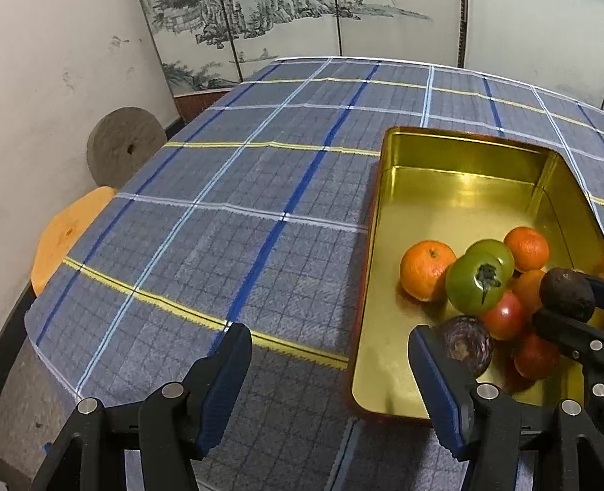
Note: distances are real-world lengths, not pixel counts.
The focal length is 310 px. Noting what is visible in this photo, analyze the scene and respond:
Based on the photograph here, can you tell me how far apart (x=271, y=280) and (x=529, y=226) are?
0.227m

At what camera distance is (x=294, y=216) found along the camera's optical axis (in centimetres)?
27.0

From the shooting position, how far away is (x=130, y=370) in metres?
0.196

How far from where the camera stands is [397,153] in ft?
0.894

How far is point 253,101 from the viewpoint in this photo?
458mm

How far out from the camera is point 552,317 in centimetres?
12.2

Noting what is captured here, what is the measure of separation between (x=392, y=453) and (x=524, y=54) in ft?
3.234

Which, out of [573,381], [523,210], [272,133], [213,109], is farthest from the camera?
[213,109]

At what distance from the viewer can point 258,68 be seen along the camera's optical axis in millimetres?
1212

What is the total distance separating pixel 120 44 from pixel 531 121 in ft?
5.684

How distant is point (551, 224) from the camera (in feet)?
0.705

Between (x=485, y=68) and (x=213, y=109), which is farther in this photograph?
(x=485, y=68)

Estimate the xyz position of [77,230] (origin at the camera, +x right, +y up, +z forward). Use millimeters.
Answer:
(-557, 39, 611)

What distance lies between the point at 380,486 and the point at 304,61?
686mm

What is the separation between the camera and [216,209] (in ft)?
0.964

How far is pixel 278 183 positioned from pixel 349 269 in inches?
5.01

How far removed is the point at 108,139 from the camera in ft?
3.959

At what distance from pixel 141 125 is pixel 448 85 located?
145.1 cm

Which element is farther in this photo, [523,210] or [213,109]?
[213,109]

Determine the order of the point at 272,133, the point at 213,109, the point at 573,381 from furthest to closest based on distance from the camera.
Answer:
the point at 213,109 > the point at 272,133 > the point at 573,381

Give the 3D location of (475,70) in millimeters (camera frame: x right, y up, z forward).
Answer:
(501, 527, 699)

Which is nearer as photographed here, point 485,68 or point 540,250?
point 540,250

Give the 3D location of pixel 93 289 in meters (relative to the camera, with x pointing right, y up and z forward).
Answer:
(-0.210, -0.043, 0.255)
